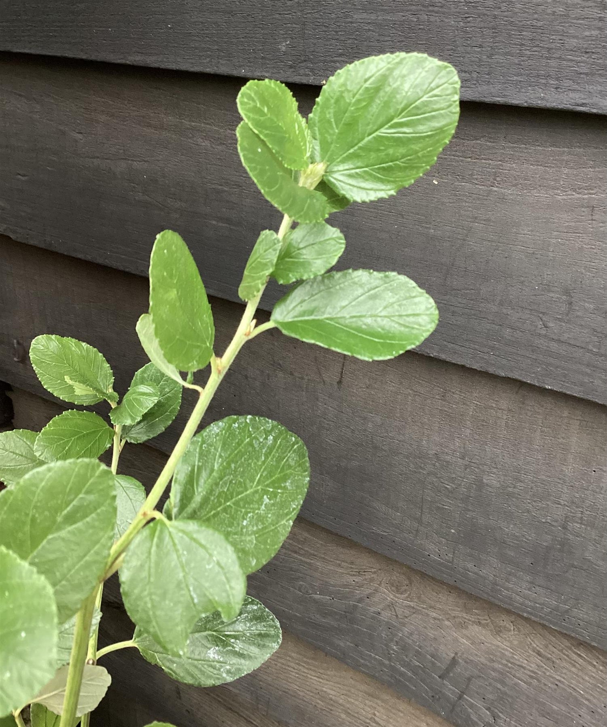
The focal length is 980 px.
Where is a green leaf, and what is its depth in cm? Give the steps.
Position in the image: (359, 314)
Opposite edges: (273, 311), (437, 317)
Span in pixels = √((437 - 273)² + (317 - 311)²) = 164 px
Real span ≈ 6.7 cm
Distance from the camera = focal length · real span / span in pixels = 980 · 6.7 / 164 = 40.0 cm
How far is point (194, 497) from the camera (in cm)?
43.5
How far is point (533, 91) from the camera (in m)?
0.528
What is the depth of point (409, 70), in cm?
38.4
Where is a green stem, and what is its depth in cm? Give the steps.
Position in the image: (194, 418)
Opposite edges: (113, 569), (289, 217)
Span in pixels = √((289 - 113)² + (569 - 217)²) = 394 px
Real span ≈ 16.9 cm
Distance from the camera = focal length · real span / span in pixels = 980 · 16.9 / 394 = 42.0 cm
